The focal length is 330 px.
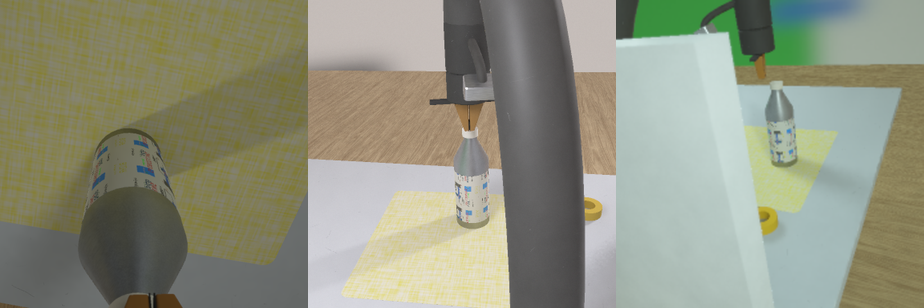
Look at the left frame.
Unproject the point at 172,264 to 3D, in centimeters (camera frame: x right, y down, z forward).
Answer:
(1.0, 6.1, 18.6)

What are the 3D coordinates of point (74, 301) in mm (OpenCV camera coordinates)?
(-98, 183, 404)

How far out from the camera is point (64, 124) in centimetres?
31.8

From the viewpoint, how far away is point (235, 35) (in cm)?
30.3

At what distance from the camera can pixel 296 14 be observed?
0.30 m

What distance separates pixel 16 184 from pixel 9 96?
0.305ft

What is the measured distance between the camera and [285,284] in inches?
16.59

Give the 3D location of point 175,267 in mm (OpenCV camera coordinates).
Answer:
(12, 64, 189)

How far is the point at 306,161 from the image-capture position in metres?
0.36

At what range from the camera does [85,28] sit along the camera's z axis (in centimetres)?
28.8

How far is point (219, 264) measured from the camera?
40.1cm

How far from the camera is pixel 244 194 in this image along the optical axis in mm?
367

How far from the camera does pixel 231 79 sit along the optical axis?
31.8cm
